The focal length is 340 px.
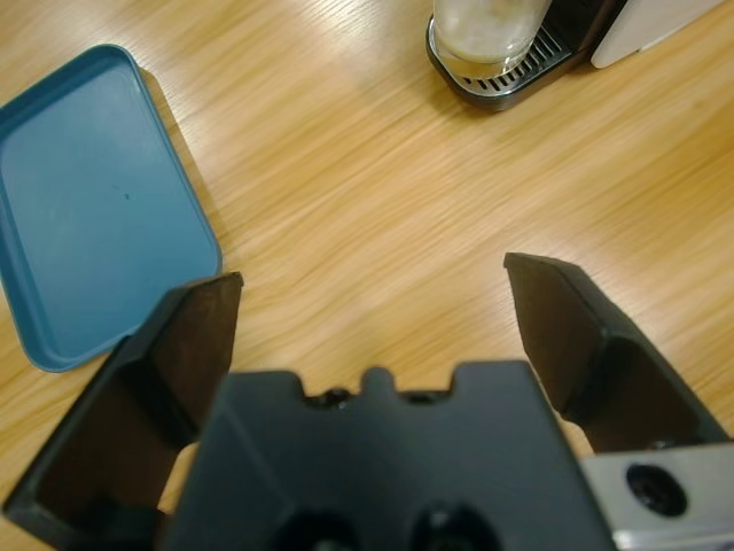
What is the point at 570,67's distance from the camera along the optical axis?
23.4 centimetres

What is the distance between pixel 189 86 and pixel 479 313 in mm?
288

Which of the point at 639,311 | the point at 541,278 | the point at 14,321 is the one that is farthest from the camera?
the point at 14,321

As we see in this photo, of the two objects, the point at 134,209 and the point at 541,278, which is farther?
the point at 134,209

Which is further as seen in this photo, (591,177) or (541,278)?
(591,177)

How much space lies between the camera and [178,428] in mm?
82

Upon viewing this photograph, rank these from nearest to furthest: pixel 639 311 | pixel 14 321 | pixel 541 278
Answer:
pixel 541 278
pixel 639 311
pixel 14 321

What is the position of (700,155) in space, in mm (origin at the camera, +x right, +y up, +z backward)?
(225, 98, -230)

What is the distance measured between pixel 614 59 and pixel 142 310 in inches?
15.13

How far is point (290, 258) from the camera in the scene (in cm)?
25.1

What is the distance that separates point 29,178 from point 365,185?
28.6cm

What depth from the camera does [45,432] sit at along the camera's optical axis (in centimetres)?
25.5

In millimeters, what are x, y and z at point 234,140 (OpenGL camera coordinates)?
(-109, 122, -264)

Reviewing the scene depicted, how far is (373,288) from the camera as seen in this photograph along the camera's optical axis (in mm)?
243

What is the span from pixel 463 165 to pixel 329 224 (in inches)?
4.16

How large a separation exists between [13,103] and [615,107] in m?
0.481

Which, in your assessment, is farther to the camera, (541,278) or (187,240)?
(187,240)

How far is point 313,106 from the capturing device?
0.261 meters

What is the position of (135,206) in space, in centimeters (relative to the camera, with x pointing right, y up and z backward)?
(-18.7, 7.2, -26.6)

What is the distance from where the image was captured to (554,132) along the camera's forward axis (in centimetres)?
24.1

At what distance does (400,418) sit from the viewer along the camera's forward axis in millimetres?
50

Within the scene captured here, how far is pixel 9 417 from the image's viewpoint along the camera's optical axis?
25.9cm

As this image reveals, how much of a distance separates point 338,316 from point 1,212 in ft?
0.991
